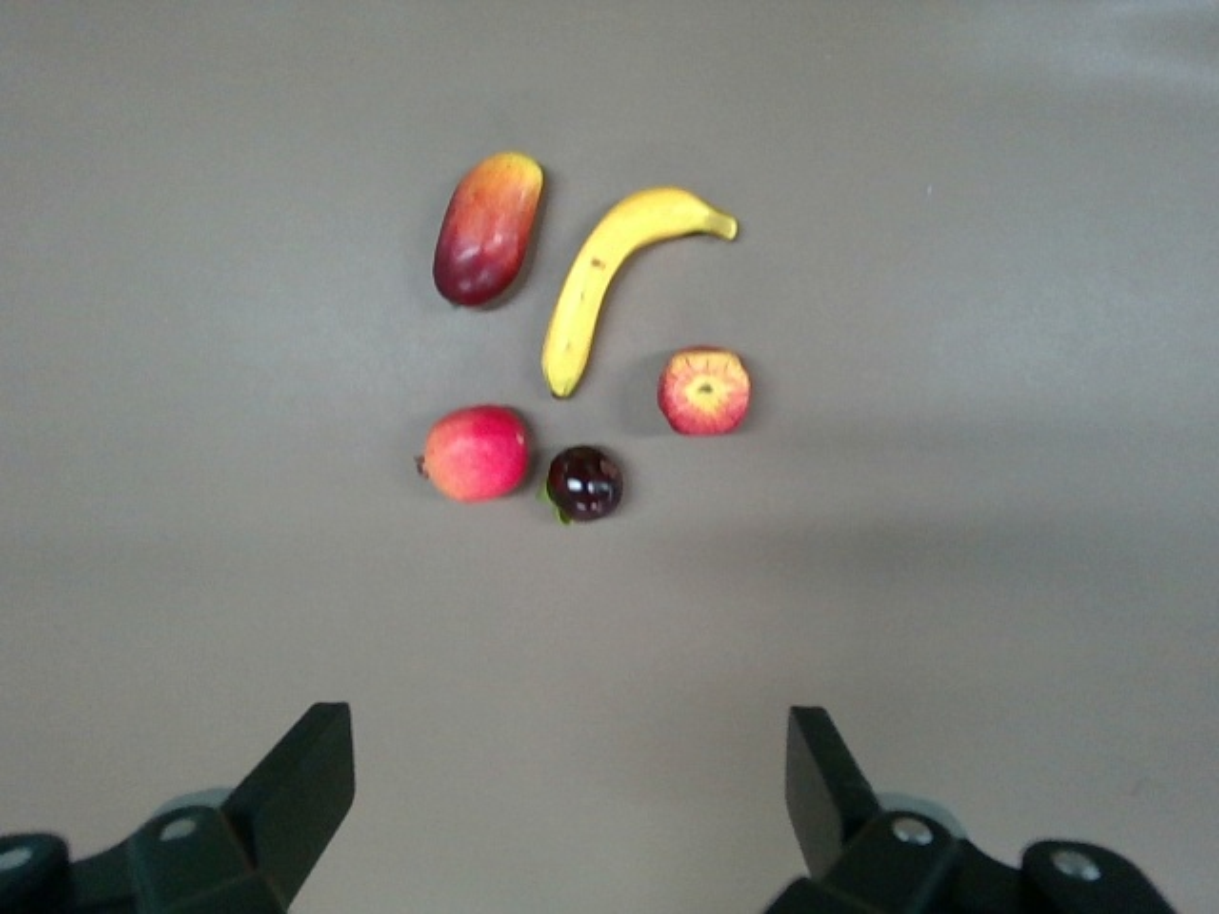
How wide does the mango measure?
A: 3.8cm
B: 6.4cm
B: 6.4cm
How far should the jaws open to grab the apple?
A: 6.6cm
B: 3.9cm
C: 2.3cm
A: 6.6cm
How distant is the red fruit @ [477, 452] from the dark fruit @ [583, 480]?
A: 12.7cm
B: 8.2cm
C: 19.5cm
B: 8.2cm
In this picture, how far from the camera is the banana?
A: 55.8cm
B: 34.7cm
A: 55.8cm
The length of the mango is what?
A: 7.2cm
B: 19.7cm
C: 4.3cm
D: 11.9cm
D: 11.9cm
